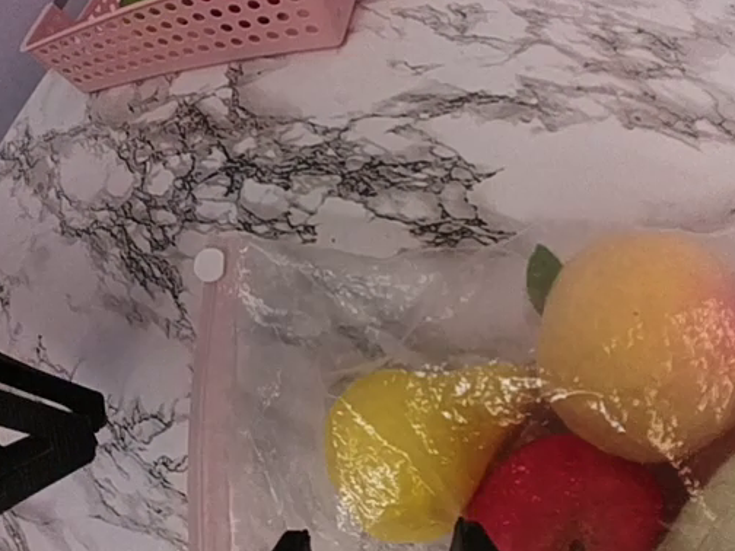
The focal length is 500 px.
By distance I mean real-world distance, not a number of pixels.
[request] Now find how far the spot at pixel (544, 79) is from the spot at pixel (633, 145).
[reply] 6.9 centimetres.
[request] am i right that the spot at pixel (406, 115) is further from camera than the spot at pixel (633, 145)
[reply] Yep.
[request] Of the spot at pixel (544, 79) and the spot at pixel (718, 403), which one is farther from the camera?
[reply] The spot at pixel (544, 79).
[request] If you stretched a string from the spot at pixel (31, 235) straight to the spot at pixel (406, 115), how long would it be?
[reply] 32.0 centimetres.
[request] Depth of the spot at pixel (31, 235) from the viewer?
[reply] 36.0 centimetres.
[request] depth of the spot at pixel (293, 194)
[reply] 29.4 centimetres.
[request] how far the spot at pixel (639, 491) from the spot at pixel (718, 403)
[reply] 4.5 centimetres.
